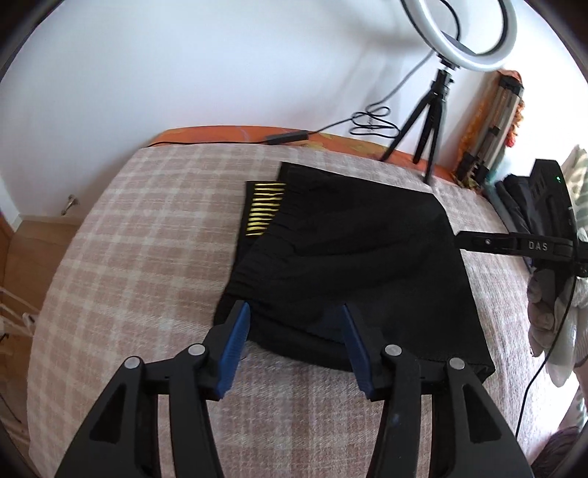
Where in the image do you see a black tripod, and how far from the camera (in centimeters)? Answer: (x=430, y=121), 29.3 cm
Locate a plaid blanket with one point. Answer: (x=139, y=235)
